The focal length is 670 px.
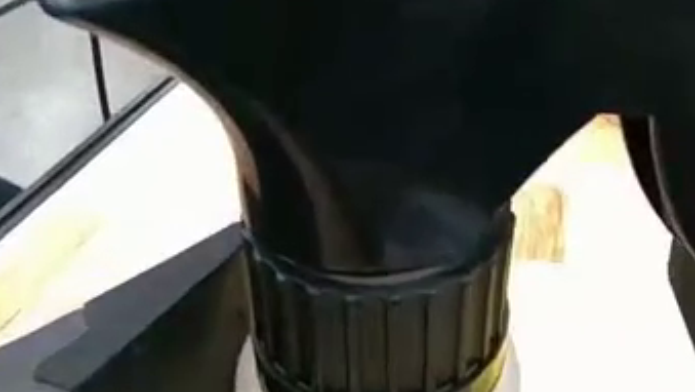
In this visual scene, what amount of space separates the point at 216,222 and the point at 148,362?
34.4 centimetres

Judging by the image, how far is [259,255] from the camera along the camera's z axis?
3.20 inches

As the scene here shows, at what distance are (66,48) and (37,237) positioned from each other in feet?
8.011

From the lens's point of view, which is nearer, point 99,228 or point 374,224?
point 374,224

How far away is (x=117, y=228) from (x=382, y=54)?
0.375 meters

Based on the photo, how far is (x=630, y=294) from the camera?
0.350 m

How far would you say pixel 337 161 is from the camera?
0.070 m

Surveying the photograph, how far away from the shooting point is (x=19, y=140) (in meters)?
2.064

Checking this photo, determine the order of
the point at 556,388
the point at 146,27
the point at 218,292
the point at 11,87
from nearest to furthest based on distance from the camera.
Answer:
the point at 146,27 → the point at 218,292 → the point at 556,388 → the point at 11,87

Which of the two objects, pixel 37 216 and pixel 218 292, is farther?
pixel 37 216

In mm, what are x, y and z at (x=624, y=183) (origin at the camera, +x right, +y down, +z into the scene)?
(186, -8, 429)

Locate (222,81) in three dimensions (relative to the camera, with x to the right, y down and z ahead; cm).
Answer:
(-1.2, -1.1, 6.3)

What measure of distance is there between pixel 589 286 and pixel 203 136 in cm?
28.7

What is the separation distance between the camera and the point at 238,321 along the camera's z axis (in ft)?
0.315

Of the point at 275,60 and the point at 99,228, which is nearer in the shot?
the point at 275,60

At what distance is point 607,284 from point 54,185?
0.348 meters

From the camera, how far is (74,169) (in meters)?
0.461

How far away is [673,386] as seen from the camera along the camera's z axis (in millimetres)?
302

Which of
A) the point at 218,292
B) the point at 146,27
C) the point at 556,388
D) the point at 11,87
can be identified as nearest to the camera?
the point at 146,27

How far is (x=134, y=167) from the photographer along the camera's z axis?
461 mm

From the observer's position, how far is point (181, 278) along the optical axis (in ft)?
0.277

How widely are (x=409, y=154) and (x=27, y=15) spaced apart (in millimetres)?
3205

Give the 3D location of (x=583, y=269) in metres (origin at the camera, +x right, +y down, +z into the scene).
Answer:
(0.133, 0.041, 0.366)
